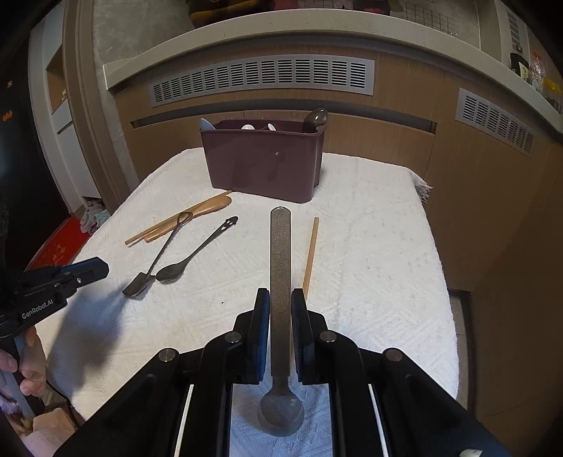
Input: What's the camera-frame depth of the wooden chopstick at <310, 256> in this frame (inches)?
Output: I'd say 9.5 inches.
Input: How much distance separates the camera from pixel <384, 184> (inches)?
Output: That's 13.9 inches.
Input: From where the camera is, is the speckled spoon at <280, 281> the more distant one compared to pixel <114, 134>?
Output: no
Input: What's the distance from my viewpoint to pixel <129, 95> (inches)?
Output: Somewhere near 17.9 inches.
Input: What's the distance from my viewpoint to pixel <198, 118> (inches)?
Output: Approximately 19.0 inches.
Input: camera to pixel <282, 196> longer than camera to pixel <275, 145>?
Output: yes
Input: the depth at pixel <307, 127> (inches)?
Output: The depth is 11.7 inches.
